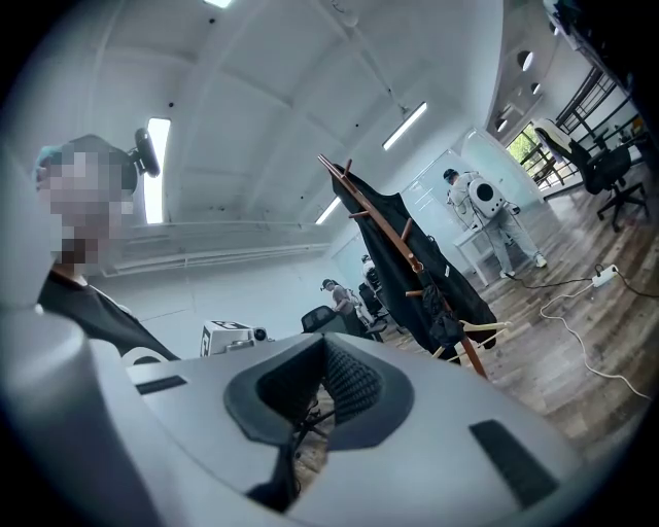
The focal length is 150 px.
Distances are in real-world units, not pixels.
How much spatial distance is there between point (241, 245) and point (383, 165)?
4.005m

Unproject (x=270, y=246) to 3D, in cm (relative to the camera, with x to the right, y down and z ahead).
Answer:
(-137.9, -32.5, 348.4)

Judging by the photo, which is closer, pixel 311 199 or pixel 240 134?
pixel 240 134

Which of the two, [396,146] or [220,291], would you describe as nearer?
[220,291]

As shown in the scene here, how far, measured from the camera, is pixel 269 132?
2.104m

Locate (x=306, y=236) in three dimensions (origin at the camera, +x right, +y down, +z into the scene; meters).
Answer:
(-0.687, -0.719, 4.542)

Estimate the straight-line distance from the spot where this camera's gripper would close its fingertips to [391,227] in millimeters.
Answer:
562

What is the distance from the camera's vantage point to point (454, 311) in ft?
1.562

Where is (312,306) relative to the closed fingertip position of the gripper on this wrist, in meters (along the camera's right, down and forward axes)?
(-0.418, 1.093, 3.678)

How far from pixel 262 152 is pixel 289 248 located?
222.8 cm

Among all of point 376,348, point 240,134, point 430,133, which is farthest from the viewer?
point 430,133

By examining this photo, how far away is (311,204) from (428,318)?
4.135 metres

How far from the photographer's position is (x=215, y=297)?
2421mm

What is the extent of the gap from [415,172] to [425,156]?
0.492 metres

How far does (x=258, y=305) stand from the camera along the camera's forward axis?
2933 mm

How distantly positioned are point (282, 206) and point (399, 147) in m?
3.328

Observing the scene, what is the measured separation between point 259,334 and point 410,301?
596 mm

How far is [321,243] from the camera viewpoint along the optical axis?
4.836 m

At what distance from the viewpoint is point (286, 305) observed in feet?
10.997

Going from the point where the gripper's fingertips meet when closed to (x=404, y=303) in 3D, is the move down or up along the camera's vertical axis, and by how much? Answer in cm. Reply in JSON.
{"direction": "down", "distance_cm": 13.3}

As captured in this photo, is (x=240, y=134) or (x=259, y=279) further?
(x=259, y=279)

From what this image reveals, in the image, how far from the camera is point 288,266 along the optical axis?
3.995 metres

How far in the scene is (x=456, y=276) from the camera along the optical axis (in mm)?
493

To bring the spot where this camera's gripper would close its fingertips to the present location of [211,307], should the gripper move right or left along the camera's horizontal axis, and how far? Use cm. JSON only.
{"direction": "left", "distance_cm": 206.2}

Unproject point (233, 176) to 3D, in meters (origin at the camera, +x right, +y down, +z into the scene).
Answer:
(-1.799, -1.571, 2.432)

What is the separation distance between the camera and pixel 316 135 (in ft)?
8.410

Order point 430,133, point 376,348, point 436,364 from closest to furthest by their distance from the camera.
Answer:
point 436,364
point 376,348
point 430,133
